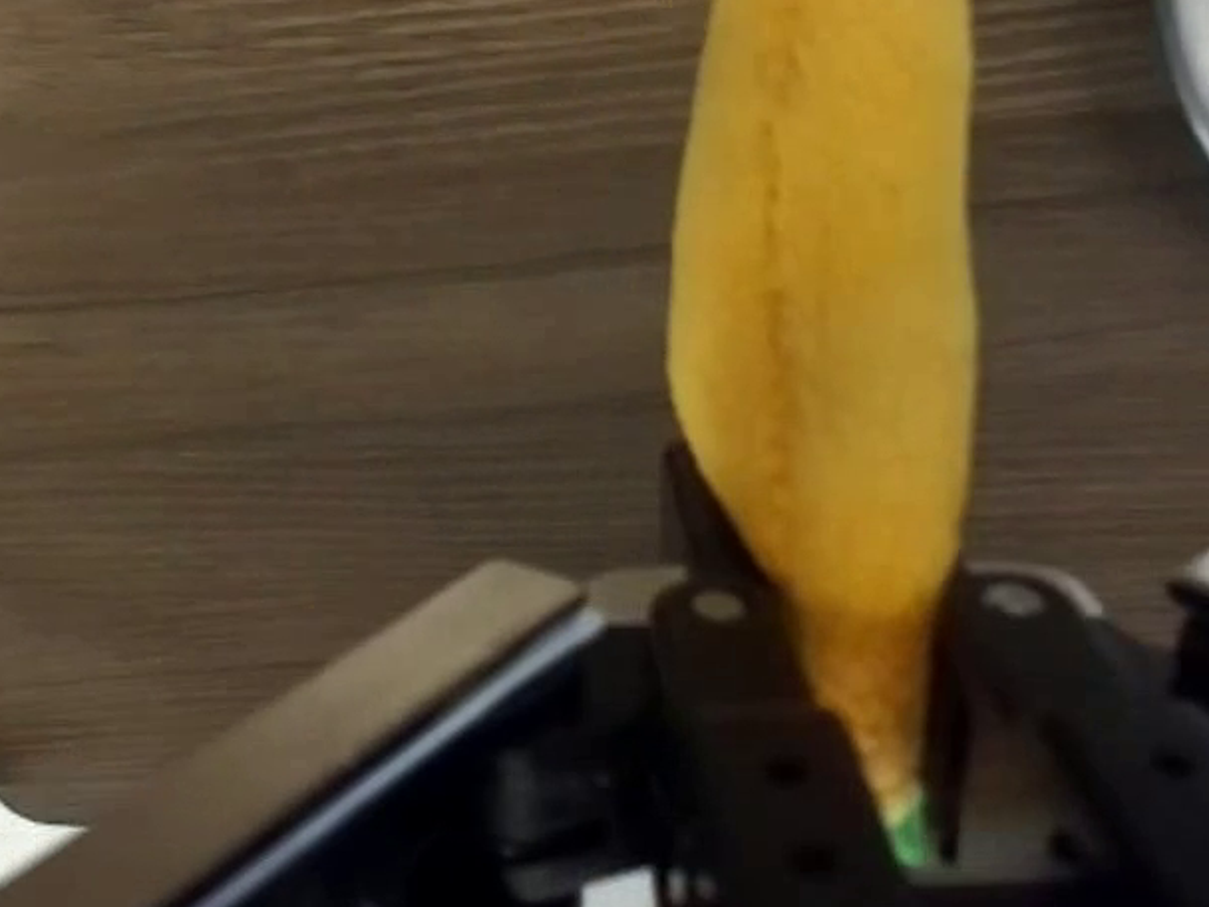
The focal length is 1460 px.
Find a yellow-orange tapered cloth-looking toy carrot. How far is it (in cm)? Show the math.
Position in the image: (834, 154)
Edge pixels: (672, 257), (971, 264)
Size in the image = √((971 − 672)² + (264 − 257)²) = 299 px
True size ≈ 2.8 cm
Distance = focal length × true size / size in the image = 1460 × 2.8 / 299 = 13.7 cm
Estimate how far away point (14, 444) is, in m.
0.33
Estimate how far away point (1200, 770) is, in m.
0.10
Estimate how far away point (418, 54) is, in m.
0.28
